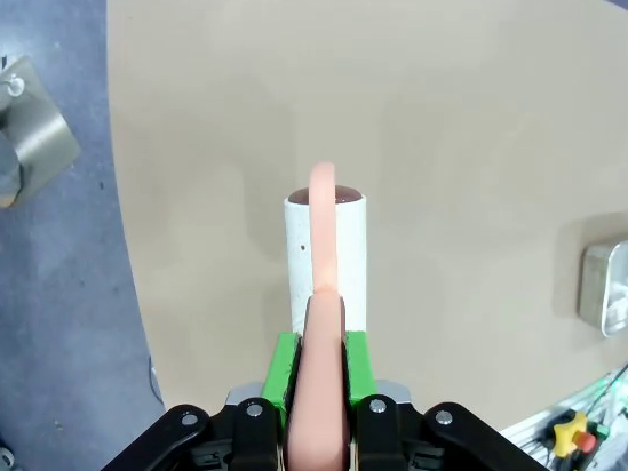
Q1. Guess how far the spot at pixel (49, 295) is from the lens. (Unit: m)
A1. 1.066

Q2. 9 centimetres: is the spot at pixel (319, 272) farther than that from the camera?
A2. Yep.

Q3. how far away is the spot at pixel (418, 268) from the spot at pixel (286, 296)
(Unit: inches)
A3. 5.3

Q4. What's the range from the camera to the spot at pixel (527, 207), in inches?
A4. 17.1

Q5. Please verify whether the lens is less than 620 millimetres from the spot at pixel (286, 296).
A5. Yep.

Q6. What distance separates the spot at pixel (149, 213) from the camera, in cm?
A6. 32.9

